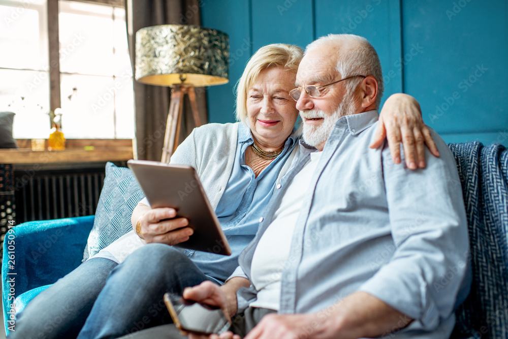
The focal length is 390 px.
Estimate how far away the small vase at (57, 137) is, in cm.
288.9
